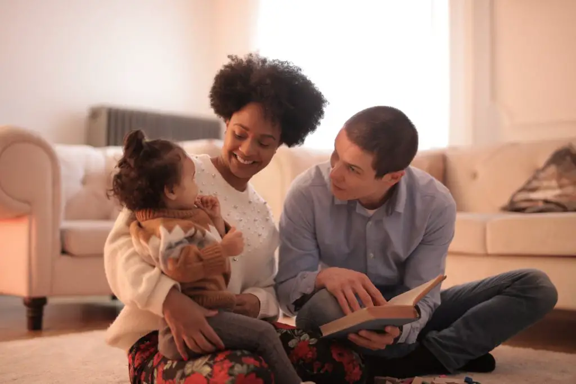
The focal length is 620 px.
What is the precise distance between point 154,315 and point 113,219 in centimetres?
196

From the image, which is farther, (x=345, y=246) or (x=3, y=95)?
(x=3, y=95)

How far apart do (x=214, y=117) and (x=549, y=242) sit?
4016 mm

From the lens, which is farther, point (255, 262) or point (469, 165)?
point (469, 165)

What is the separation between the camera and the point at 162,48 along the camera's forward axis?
5.59 meters

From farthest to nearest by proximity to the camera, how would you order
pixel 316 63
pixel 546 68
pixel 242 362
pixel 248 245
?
pixel 316 63
pixel 546 68
pixel 248 245
pixel 242 362

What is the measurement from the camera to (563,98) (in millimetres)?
4070

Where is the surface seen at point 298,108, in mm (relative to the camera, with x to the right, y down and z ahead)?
(27, -201, 1497)

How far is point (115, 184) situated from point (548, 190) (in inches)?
87.5

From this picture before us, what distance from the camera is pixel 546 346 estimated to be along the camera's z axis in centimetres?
223

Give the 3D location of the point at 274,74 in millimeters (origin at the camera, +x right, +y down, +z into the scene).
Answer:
(-33, -278, 1466)

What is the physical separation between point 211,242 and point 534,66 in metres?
3.70

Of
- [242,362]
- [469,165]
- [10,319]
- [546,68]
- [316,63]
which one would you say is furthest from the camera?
[316,63]

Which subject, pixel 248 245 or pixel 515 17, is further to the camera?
pixel 515 17

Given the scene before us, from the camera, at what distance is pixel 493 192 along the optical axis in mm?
3131

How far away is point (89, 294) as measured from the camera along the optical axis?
8.60 ft

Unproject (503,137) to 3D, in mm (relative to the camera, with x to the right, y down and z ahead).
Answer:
(1538, -388, 4422)

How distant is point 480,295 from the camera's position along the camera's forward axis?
171cm

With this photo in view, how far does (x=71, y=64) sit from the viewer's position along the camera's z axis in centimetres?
492

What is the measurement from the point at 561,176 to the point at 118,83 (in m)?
3.70

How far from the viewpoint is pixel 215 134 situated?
576cm

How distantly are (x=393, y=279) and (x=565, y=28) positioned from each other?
323cm

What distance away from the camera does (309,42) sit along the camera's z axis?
17.0 ft
